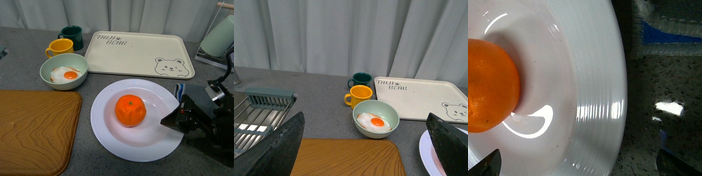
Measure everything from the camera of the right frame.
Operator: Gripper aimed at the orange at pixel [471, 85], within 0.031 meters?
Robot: No
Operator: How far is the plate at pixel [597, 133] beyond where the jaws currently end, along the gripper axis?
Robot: 0.7 centimeters.
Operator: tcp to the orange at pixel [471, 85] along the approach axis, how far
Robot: Approximately 4.3 centimeters.
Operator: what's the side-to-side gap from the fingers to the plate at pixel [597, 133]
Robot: Just about 1.3 centimeters to the right.
